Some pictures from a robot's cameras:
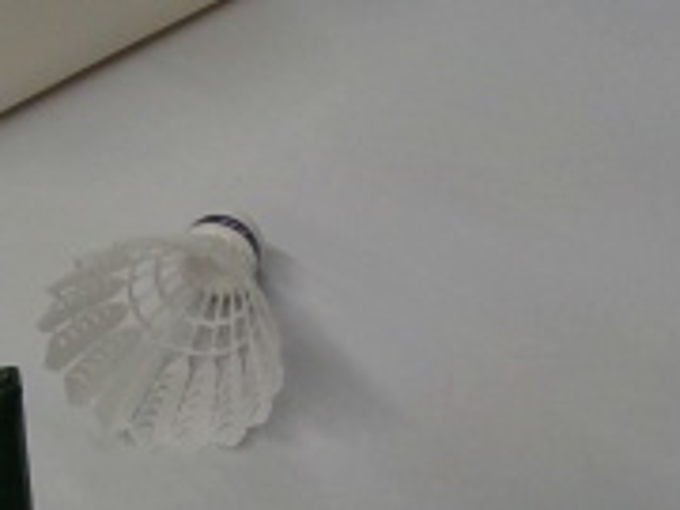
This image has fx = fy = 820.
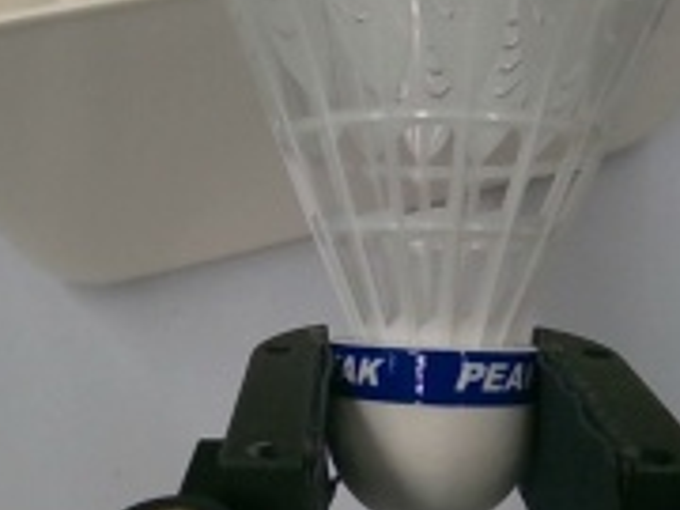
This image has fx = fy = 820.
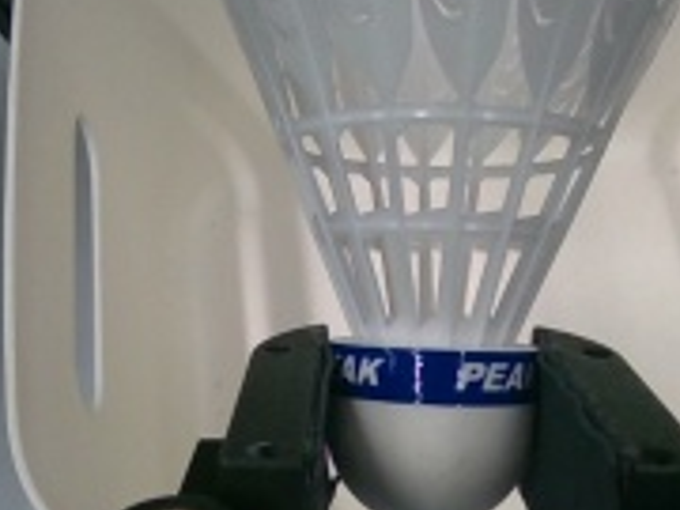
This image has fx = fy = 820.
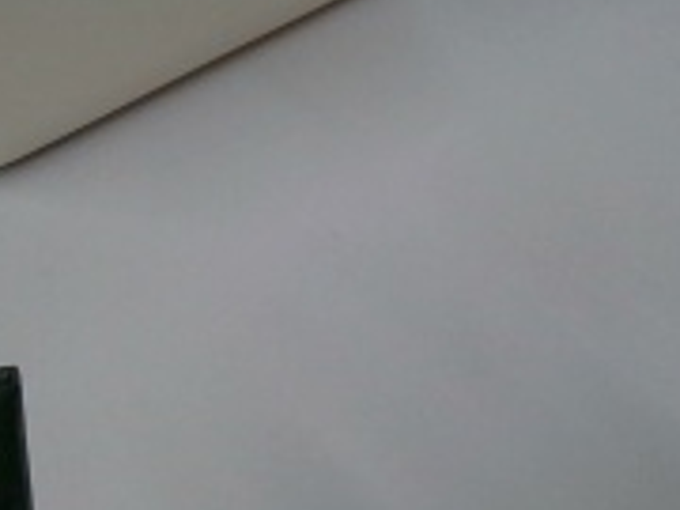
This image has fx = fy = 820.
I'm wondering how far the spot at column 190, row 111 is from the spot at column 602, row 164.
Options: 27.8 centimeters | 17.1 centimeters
17.1 centimeters
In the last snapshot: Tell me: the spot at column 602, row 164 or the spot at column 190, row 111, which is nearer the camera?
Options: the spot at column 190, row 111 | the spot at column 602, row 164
the spot at column 602, row 164
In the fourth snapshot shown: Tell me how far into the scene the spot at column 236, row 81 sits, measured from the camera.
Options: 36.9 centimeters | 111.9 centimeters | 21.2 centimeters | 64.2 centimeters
36.9 centimeters
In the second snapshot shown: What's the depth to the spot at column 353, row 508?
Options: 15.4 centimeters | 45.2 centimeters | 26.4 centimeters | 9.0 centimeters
26.4 centimeters
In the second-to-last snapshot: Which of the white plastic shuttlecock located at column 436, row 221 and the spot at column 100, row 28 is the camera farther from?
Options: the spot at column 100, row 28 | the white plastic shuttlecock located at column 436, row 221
the spot at column 100, row 28
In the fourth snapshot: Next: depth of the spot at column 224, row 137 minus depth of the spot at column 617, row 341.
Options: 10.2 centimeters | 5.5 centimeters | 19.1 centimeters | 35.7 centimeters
10.2 centimeters
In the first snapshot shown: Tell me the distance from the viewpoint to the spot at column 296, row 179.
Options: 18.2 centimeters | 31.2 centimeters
31.2 centimeters
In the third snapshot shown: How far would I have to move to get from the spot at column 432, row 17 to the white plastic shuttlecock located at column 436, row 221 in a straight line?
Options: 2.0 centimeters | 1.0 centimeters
2.0 centimeters
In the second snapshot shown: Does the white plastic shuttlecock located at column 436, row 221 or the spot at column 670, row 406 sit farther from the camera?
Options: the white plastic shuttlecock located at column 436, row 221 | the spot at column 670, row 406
the spot at column 670, row 406
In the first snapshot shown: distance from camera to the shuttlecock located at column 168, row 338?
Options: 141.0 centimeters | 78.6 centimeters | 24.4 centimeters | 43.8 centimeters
24.4 centimeters
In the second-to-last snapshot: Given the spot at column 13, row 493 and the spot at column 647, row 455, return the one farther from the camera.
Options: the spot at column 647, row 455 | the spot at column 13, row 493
the spot at column 13, row 493
